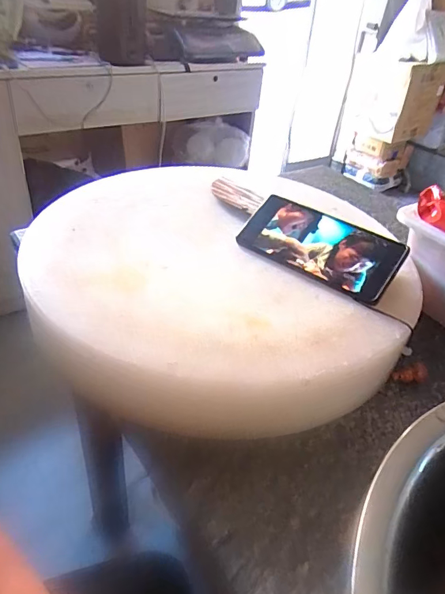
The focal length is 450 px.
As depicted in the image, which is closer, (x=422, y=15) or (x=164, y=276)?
(x=164, y=276)

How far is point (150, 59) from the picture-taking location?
1.399 m

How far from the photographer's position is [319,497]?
0.336m

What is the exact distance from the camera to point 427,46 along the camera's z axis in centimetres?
232.8

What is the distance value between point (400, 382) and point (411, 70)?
2441 mm

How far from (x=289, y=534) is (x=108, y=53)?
6.354 ft

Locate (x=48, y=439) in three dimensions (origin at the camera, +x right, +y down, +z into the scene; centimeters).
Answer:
(-44.8, 36.8, 114.8)

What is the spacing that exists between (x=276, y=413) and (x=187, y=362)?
80mm

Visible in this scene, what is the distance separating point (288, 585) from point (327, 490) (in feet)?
0.250

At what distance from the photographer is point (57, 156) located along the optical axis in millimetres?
1697

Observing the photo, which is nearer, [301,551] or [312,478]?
[301,551]

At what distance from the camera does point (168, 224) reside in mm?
508

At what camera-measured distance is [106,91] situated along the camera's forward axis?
1403 mm

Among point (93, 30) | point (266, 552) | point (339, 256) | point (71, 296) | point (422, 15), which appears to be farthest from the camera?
point (422, 15)

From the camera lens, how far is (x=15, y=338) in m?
1.398

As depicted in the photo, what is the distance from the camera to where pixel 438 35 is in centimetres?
226.6

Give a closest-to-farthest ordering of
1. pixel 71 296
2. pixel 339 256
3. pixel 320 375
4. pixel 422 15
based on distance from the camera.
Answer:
1. pixel 320 375
2. pixel 71 296
3. pixel 339 256
4. pixel 422 15

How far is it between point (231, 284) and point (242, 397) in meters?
0.119

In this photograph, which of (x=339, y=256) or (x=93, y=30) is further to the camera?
(x=93, y=30)

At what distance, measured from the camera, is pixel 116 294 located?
40.1cm

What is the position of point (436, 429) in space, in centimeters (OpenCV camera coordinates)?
(12.8, 7.9, 26.6)

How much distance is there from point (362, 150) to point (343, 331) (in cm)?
245.9

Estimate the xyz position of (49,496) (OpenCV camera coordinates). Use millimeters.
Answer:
(-406, 468, 1046)
